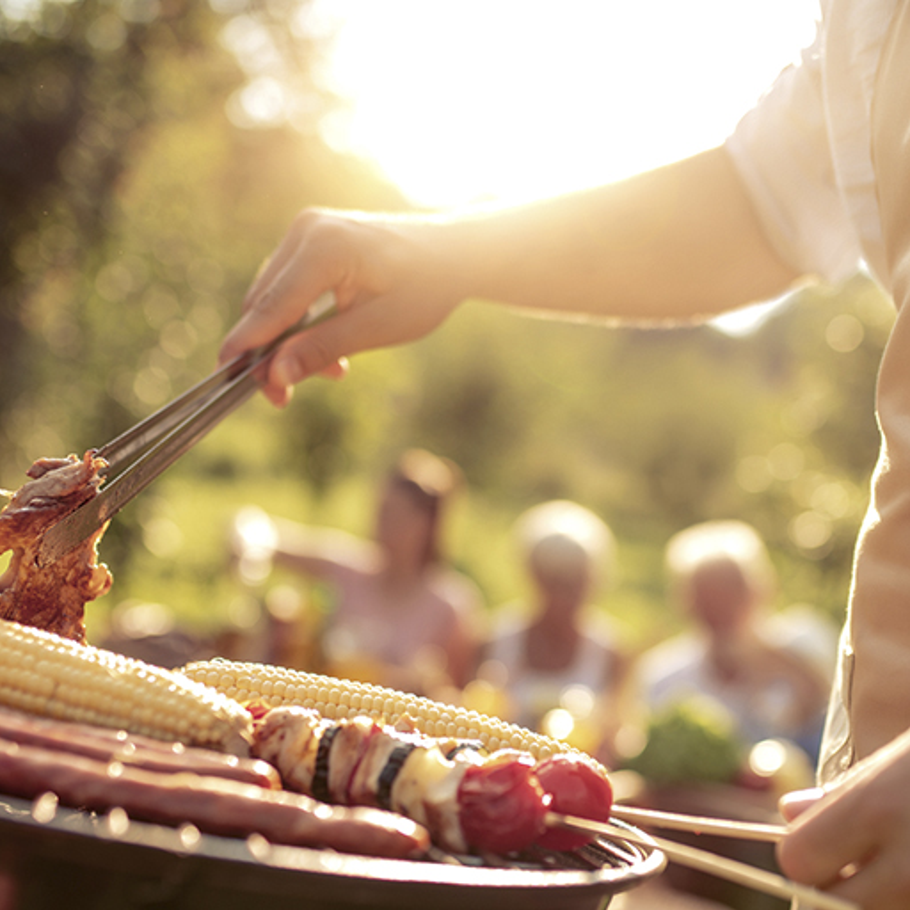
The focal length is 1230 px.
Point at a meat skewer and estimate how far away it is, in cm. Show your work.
Position in the image: (432, 779)
Edges: (251, 740), (603, 818)
Size in pixels = √((603 - 251)² + (818 - 740)²) = 361 px
Physical size ≈ 14.7 cm
Distance = focal length · physical size / size in pixels = 1230 · 14.7 / 361 = 50.1 cm
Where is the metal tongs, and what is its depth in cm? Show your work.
Position in the image: (167, 436)
Edges: (36, 557), (327, 294)
Size in pixels = √((327 - 36)² + (557 - 294)²) = 392 px
Physical size ≈ 19.4 cm
Distance = focal length · physical size / size in pixels = 1230 · 19.4 / 392 = 60.9 cm
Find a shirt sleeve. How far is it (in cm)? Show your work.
Position in the image: (797, 171)
Edges: (781, 73), (816, 274)
Size in pixels = √((816 - 781)² + (274 - 73)²) = 204 px
Physical size ≈ 11.5 cm
Distance = focal length · physical size / size in pixels = 1230 · 11.5 / 204 = 69.3 cm
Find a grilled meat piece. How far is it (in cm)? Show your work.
Position in the image: (23, 537)
Edges: (27, 624), (66, 457)
Size in pixels = √((66 - 27)² + (624 - 457)²) = 171 px
Physical size ≈ 8.7 cm
Distance = focal length · physical size / size in pixels = 1230 · 8.7 / 171 = 62.6 cm
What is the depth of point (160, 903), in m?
0.390
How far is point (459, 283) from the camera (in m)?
0.721
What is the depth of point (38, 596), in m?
0.628
